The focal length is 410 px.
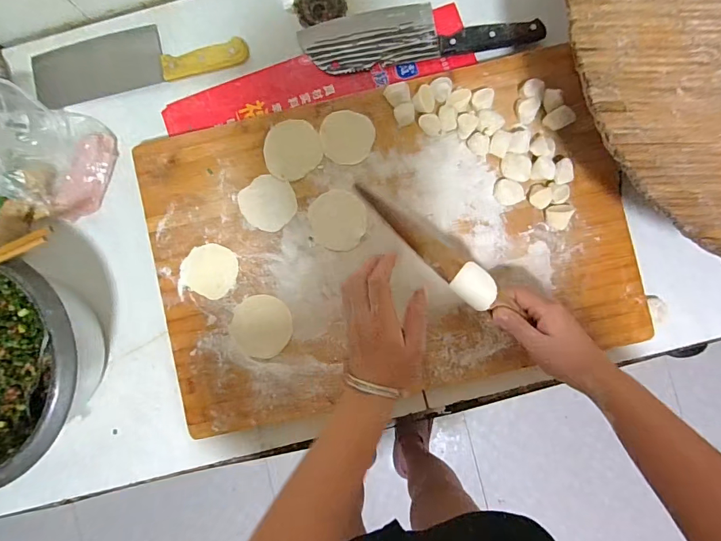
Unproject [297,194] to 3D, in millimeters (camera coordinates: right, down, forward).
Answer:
(-78, -93, 507)

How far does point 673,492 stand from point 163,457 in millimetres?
557

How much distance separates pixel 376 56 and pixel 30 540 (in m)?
1.68

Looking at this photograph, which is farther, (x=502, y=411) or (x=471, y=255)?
(x=502, y=411)

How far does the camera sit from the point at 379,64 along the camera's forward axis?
0.53 m

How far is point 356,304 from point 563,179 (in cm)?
29.4

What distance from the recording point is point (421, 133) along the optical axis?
0.51 metres

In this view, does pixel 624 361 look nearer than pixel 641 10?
No

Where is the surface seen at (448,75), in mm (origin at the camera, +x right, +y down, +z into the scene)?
(107, -238, 501)

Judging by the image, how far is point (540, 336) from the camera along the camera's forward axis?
39.6cm

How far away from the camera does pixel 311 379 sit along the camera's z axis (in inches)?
19.77

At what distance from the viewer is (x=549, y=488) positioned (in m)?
1.20

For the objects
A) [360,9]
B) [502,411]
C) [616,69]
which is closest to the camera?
[616,69]

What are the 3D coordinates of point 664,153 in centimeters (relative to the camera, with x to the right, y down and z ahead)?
(26.2, -10.0, 35.4)

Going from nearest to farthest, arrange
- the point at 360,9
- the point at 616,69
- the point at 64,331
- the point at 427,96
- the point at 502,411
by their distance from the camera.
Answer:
the point at 616,69 → the point at 64,331 → the point at 427,96 → the point at 360,9 → the point at 502,411

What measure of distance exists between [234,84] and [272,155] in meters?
0.12

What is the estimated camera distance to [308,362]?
50.4cm

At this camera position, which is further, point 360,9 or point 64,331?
point 360,9

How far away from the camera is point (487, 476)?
1209mm

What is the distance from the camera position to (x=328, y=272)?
0.50 meters

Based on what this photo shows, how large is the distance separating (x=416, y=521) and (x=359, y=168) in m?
0.67

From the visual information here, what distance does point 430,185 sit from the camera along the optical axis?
50.2cm

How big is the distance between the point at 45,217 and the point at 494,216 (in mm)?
570
